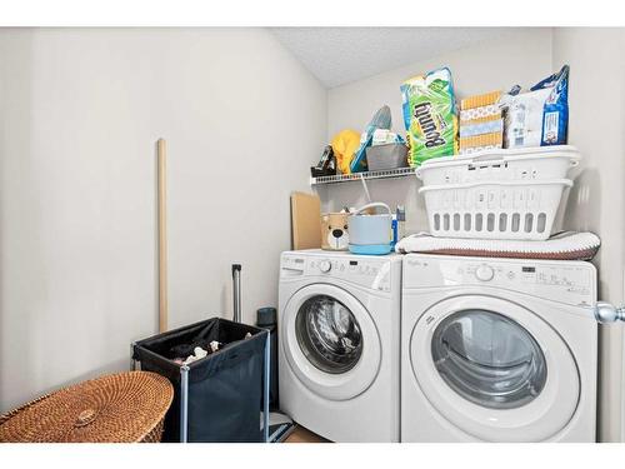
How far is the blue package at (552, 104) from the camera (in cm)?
112.9
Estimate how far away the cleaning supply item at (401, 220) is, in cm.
170.3
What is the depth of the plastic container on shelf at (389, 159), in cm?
170.1
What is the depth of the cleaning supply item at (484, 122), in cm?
135.0
